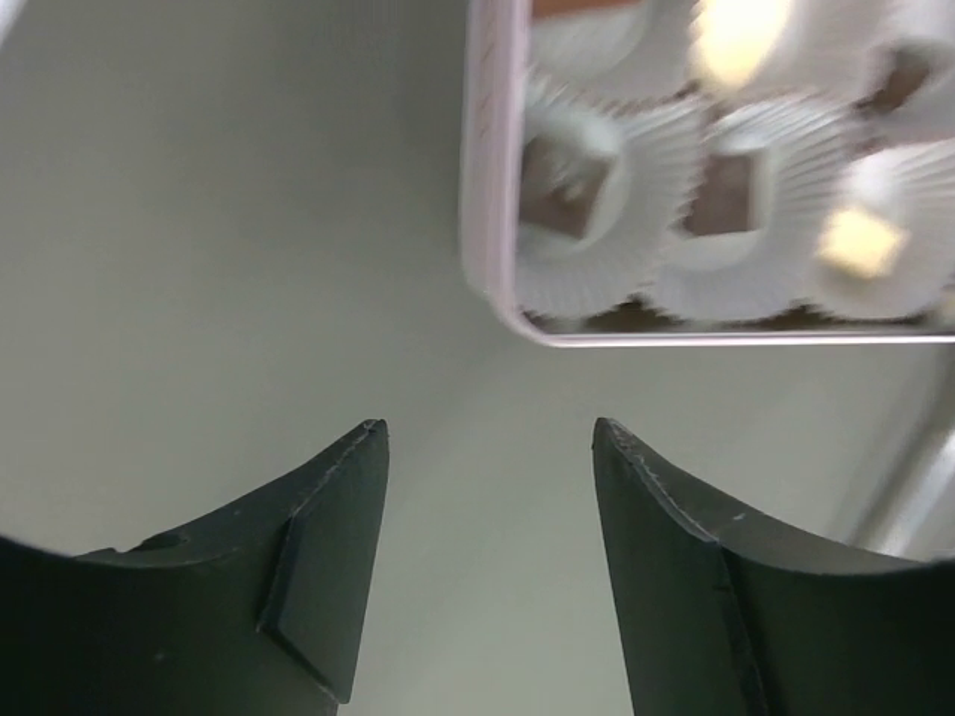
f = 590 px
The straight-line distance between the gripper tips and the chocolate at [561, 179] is 8.7 centimeters.
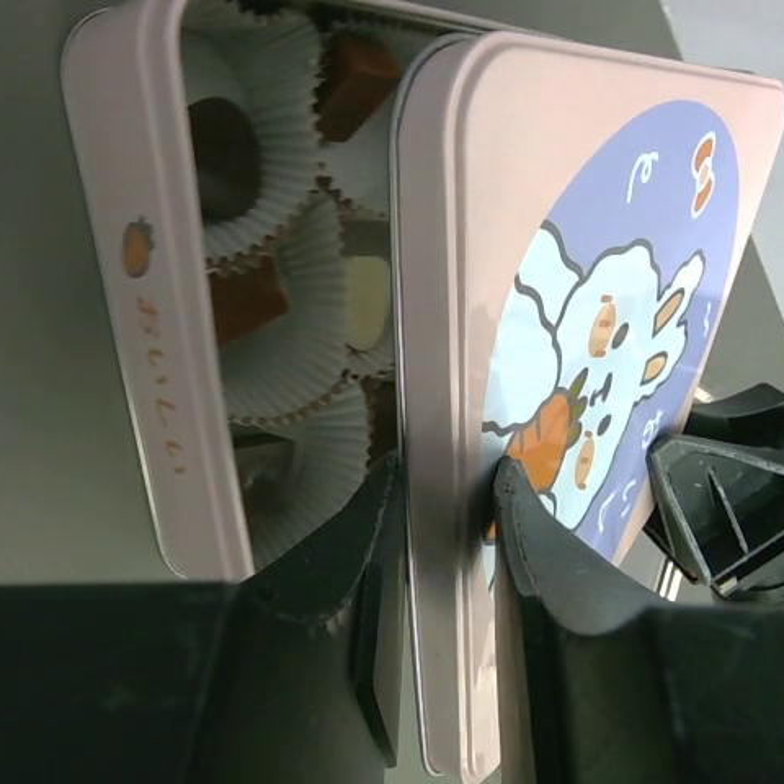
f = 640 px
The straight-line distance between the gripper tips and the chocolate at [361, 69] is 12.8 centimeters.
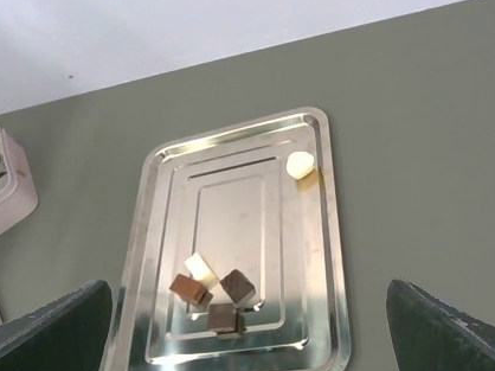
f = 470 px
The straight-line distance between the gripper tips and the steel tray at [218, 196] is 43.4 centimeters.
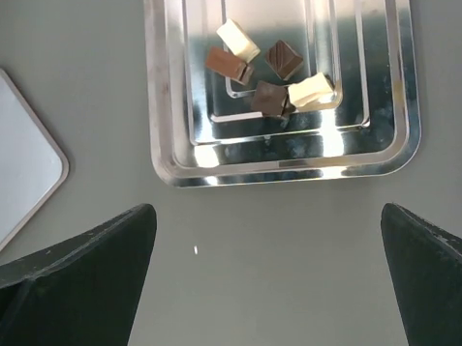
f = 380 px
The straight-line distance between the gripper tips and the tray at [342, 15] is 24.9 centimeters.
